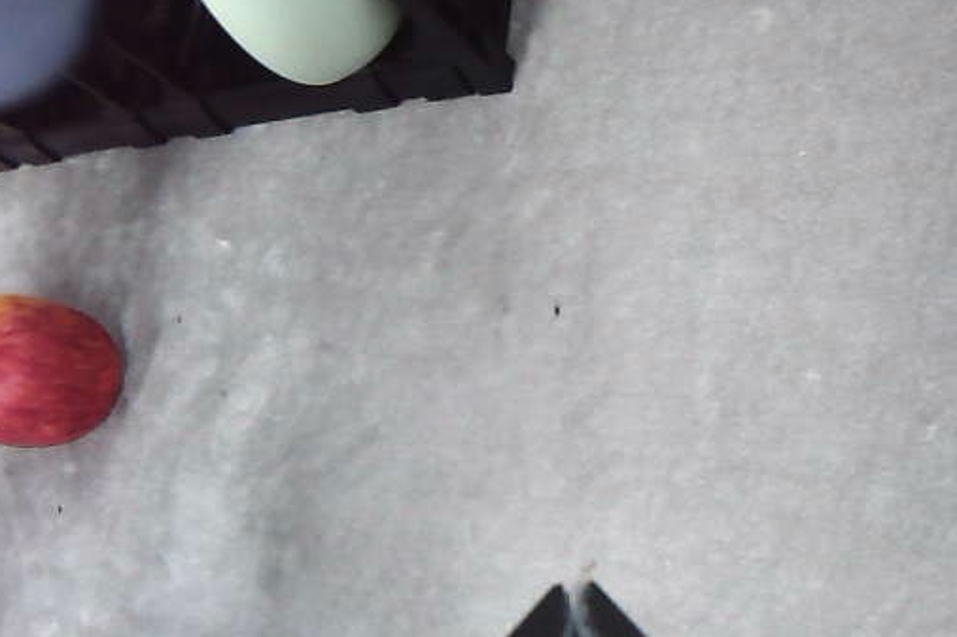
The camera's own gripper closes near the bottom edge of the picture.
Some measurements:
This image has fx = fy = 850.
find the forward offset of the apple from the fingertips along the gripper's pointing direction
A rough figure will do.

0.27 m

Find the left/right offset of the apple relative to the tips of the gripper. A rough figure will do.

0.25 m to the left

